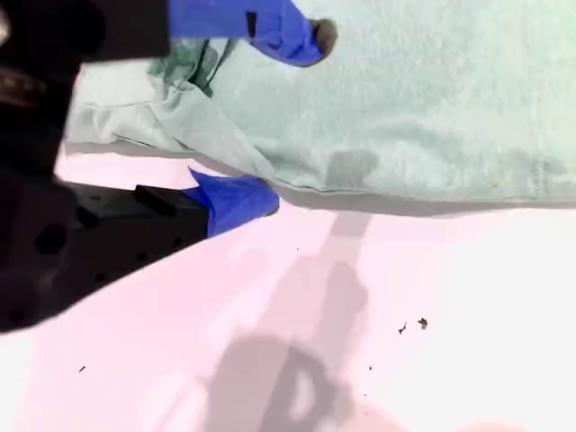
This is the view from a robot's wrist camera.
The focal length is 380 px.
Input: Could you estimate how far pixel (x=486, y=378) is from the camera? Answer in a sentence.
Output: From the lens, pixel (x=486, y=378) is about 11 centimetres away.
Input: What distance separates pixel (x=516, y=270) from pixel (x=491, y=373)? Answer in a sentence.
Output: A straight line from pixel (x=516, y=270) to pixel (x=491, y=373) would be 3 centimetres long.
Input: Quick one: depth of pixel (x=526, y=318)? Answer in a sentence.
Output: The image puts pixel (x=526, y=318) at a depth of 11 centimetres.
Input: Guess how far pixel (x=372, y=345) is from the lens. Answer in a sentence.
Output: The range from the camera to pixel (x=372, y=345) is 12 centimetres.
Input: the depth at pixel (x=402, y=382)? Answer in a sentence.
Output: The z-distance from the camera to pixel (x=402, y=382) is 12 centimetres.
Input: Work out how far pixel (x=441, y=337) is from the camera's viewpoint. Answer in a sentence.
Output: From where the picture was taken, pixel (x=441, y=337) is about 11 centimetres away.
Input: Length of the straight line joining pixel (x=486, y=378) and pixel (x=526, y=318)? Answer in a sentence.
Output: Measured point to point, pixel (x=486, y=378) and pixel (x=526, y=318) are 2 centimetres apart.
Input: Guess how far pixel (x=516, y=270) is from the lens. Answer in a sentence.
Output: The camera sees pixel (x=516, y=270) at a depth of 11 centimetres.
